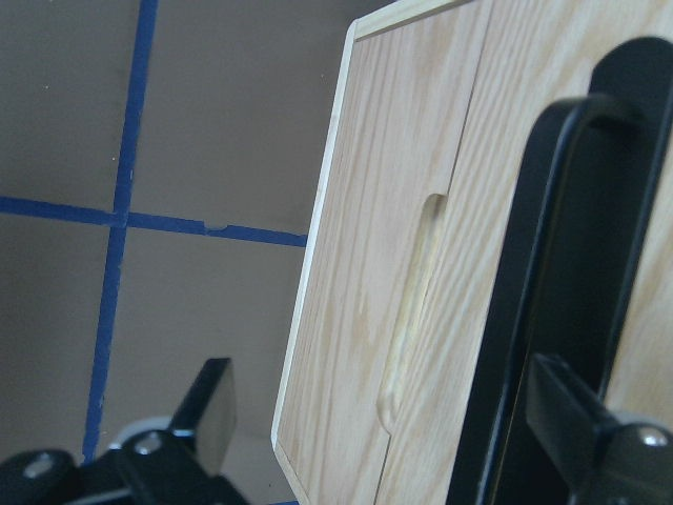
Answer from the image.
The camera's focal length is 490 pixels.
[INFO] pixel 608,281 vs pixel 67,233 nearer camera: Pixel 608,281
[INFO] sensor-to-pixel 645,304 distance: 5.7 inches
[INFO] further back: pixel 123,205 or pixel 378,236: Pixel 123,205
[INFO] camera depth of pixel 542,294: 5.5 inches
